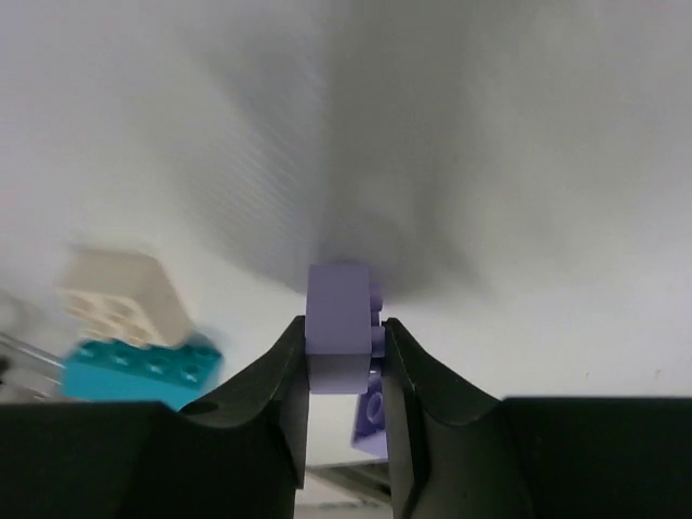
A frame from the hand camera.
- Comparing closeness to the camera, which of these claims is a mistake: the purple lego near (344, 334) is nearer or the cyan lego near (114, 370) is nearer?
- The cyan lego is nearer
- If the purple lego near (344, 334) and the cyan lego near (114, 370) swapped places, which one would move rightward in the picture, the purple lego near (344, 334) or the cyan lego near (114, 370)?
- The cyan lego
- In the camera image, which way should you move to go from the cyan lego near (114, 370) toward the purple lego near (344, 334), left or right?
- Right
